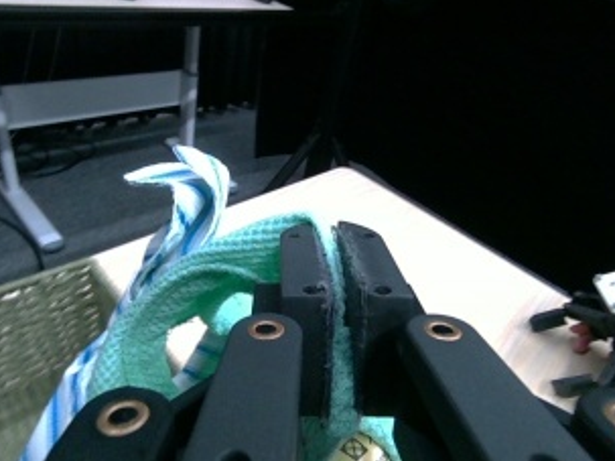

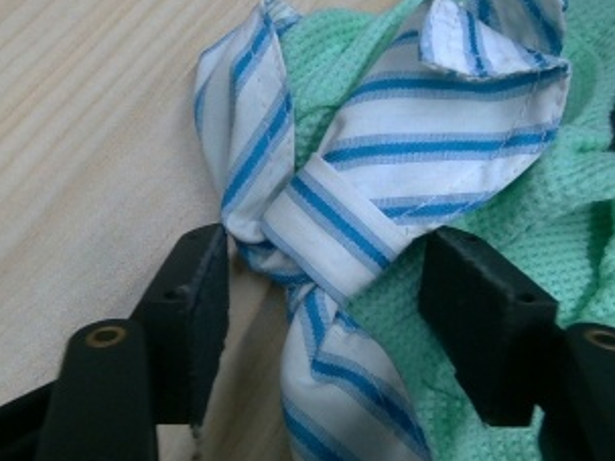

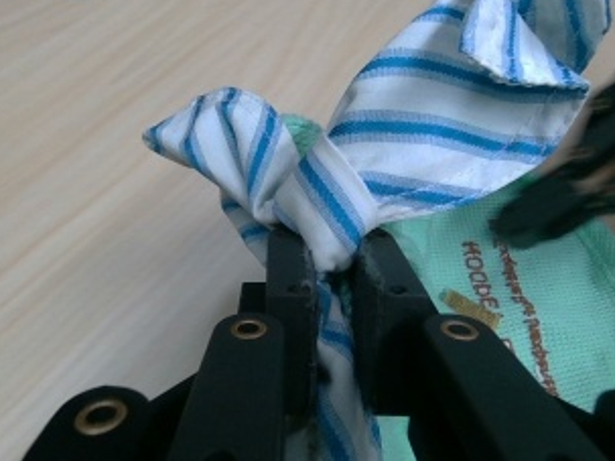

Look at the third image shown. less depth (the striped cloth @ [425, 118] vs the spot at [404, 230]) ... The striped cloth @ [425, 118]
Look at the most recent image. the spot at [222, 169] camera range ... 0.11 m
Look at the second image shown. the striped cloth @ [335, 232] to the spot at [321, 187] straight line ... 0.01 m
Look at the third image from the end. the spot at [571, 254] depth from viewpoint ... 1.52 m
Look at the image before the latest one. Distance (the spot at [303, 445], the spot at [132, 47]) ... 0.12 m
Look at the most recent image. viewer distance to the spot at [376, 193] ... 0.10 m
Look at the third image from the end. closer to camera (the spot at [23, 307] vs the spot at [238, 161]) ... The spot at [23, 307]
